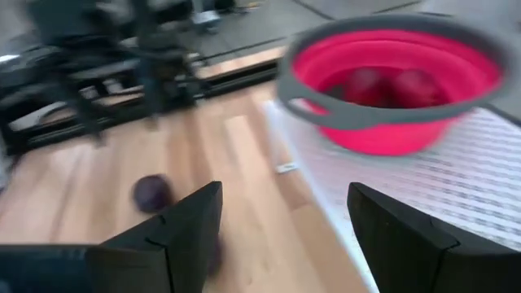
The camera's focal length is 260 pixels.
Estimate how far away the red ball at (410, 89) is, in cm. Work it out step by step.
Actual size ≈ 4.7 cm
Endpoints: (393, 91), (439, 86)
Apparent size = √((439 − 393)² + (91 − 86)²) = 46 px
Distance = focal length × actual size / apparent size = 260 × 4.7 / 46 = 26.6 cm
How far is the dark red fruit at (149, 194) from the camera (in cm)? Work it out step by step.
Actual size ≈ 5.3 cm
Endpoints: (135, 202), (168, 185)
Apparent size = √((168 − 135)² + (202 − 185)²) = 37 px
Distance = focal length × actual size / apparent size = 260 × 5.3 / 37 = 37.2 cm
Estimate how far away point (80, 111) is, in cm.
28.8
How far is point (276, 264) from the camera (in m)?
0.338
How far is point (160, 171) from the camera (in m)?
0.497
